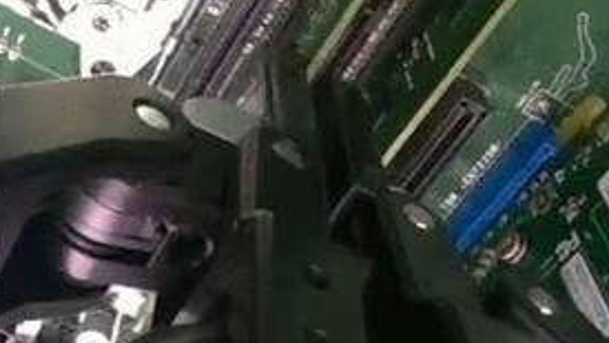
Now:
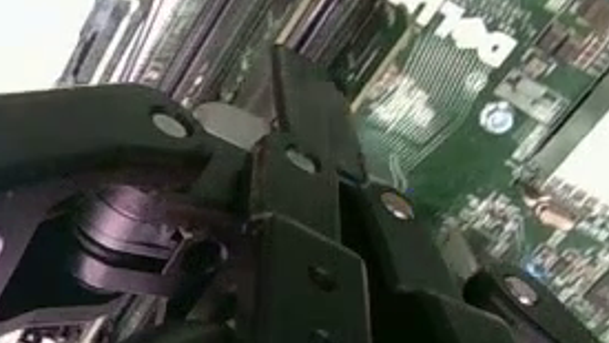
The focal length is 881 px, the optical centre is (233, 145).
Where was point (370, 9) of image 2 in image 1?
out of view
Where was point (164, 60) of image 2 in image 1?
out of view
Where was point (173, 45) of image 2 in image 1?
out of view
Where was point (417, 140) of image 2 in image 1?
out of view
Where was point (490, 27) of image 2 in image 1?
out of view
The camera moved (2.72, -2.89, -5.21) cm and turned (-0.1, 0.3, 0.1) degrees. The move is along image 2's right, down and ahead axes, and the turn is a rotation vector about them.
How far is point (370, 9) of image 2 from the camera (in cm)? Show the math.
Match in image 1: out of view, so can't triangulate
Estimated depth ≈ 19.7 cm
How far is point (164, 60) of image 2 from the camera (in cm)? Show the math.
Match in image 1: out of view, so can't triangulate
Estimated depth ≈ 21.3 cm
